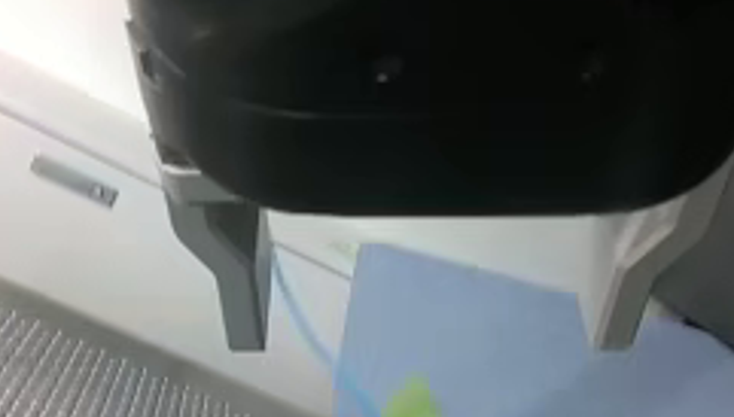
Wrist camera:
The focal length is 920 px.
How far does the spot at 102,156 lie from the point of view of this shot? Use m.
1.28

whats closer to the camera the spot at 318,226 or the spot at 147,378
spot at 147,378

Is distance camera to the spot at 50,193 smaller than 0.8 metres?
No

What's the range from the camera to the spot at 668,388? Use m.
1.31

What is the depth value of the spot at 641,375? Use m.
1.32

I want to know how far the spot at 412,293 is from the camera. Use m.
1.33

